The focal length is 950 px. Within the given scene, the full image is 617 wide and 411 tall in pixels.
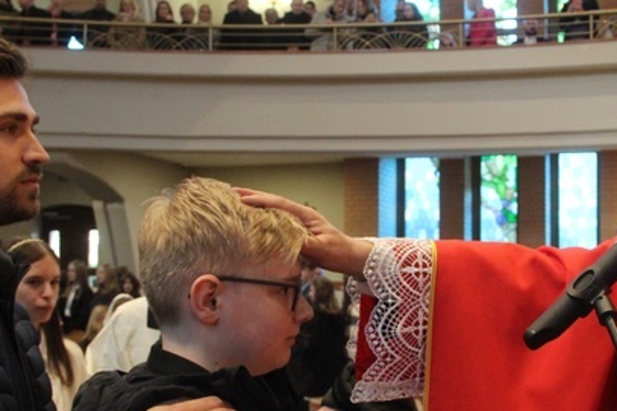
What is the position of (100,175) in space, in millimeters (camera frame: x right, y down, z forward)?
(-2804, -400, 13197)

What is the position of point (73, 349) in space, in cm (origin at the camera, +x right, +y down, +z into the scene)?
(-101, 62, 414)

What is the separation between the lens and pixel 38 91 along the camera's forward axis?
12509 millimetres

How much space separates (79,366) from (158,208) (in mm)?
2470

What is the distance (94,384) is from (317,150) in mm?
11063

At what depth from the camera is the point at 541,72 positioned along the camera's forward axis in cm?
1185

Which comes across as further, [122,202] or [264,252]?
[122,202]

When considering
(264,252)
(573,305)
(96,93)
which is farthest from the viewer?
(96,93)

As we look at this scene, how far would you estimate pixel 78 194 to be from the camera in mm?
15811

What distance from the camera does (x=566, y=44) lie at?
11.6 meters

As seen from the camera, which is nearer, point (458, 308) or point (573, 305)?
point (573, 305)

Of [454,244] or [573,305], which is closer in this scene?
[573,305]

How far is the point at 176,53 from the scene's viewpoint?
499 inches

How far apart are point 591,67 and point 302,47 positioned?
12.7 ft

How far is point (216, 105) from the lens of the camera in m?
12.9

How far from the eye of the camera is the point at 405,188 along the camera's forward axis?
14.3 meters

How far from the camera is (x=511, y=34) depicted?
1268 cm

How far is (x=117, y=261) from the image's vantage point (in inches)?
532

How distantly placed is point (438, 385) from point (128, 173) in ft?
39.0

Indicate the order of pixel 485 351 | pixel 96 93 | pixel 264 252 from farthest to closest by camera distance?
pixel 96 93 → pixel 485 351 → pixel 264 252

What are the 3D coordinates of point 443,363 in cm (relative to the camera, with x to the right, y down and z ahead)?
(28, 33, 198)

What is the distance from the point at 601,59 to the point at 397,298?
401 inches

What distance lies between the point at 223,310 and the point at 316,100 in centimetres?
1123
